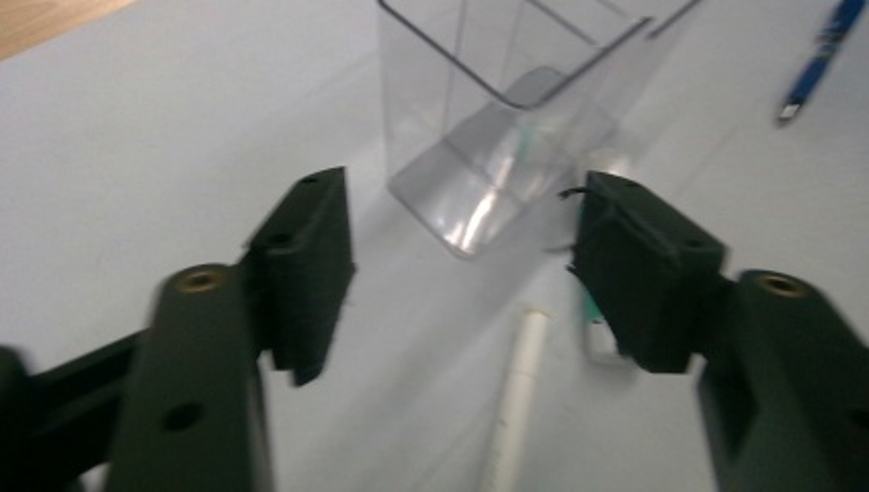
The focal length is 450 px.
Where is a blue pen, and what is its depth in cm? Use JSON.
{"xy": [818, 62], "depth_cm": 26.4}
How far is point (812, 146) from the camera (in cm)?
24.7
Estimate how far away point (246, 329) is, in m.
0.068
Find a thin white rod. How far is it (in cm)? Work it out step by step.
Pixel: (517, 394)
Edge pixels: (498, 398), (532, 405)
Apparent size = sqrt((532 - 498)^2 + (405 - 398)^2) = 35 px
Real size: about 1.3 cm
Distance from the camera = focal length * real size / apparent size = 450 * 1.3 / 35 = 16.7 cm
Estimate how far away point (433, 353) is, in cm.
18.5
